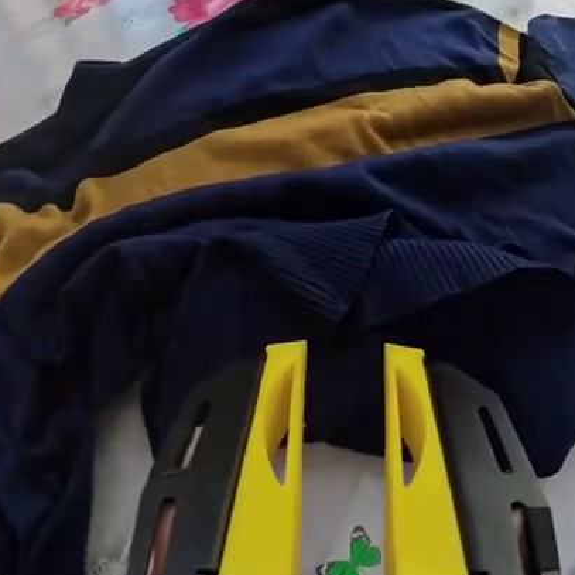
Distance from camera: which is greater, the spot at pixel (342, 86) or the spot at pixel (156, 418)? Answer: the spot at pixel (342, 86)
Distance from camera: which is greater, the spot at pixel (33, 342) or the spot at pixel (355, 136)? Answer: the spot at pixel (355, 136)
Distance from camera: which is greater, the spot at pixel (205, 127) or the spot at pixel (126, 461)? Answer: the spot at pixel (205, 127)
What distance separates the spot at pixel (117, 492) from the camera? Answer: 21.0 cm
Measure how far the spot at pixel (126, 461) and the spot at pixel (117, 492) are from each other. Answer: 2.0 cm
